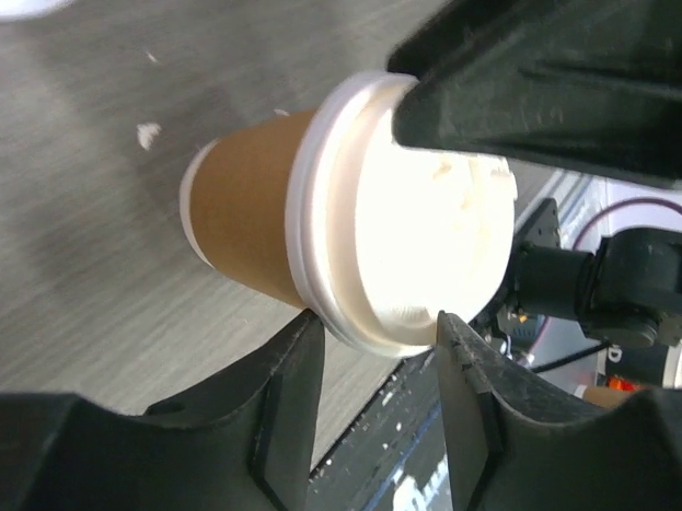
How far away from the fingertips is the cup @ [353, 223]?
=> Approximately 4.0 cm
